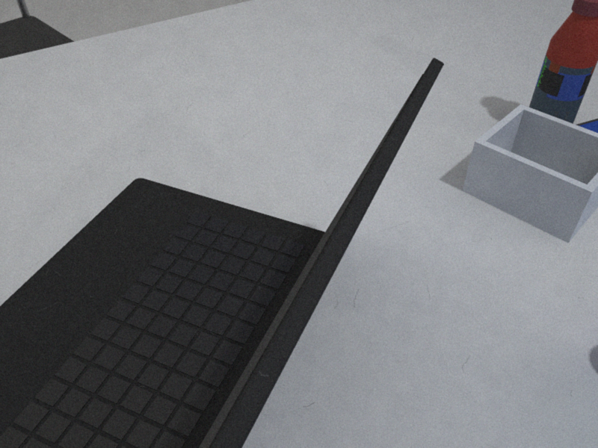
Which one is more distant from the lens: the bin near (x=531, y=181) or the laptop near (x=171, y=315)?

The bin.

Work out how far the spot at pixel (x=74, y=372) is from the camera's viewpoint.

377 millimetres.

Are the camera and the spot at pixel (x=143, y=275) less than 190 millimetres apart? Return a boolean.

False

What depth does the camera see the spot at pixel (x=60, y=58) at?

763 millimetres.

